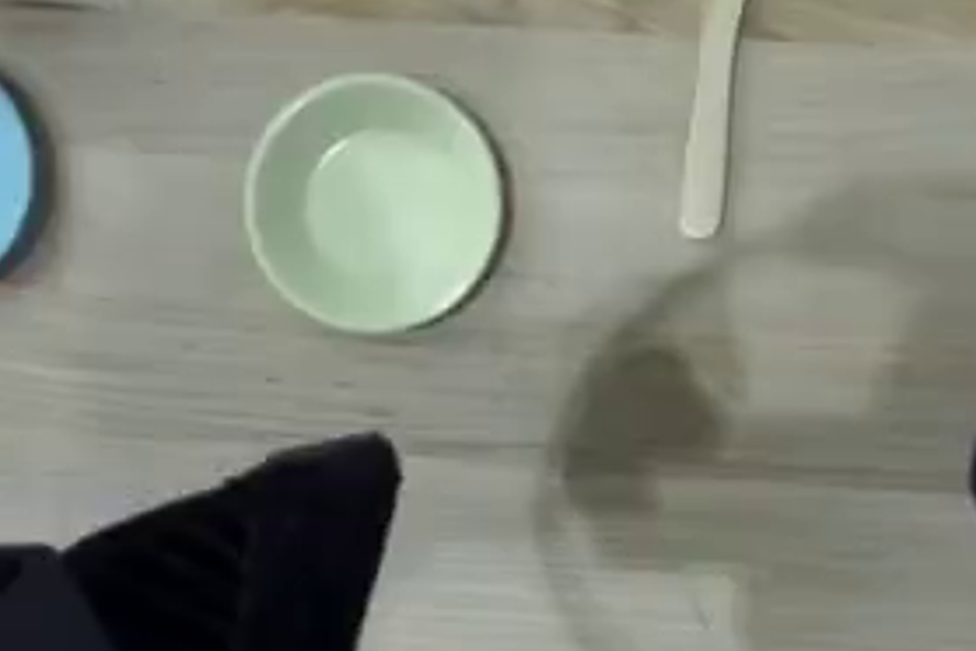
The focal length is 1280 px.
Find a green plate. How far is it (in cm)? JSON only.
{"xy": [372, 197], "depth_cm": 39.8}
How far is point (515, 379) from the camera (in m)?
0.402
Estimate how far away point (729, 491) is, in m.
0.400
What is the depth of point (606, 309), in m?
0.399
